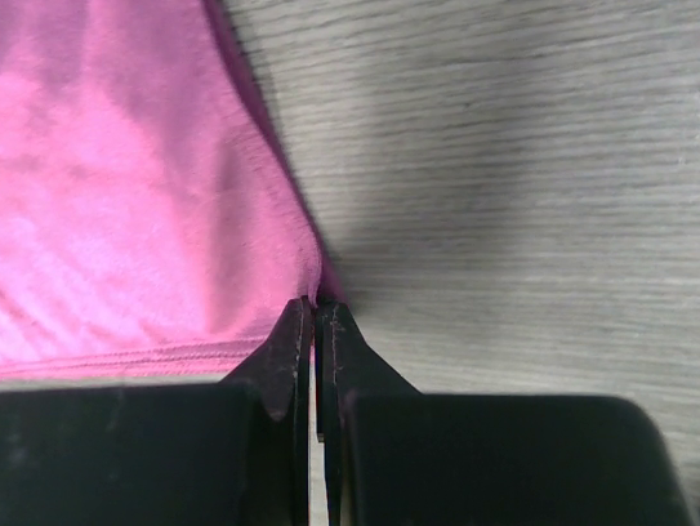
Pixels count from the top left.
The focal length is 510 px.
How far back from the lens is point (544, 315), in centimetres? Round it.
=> 13
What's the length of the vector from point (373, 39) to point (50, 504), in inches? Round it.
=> 4
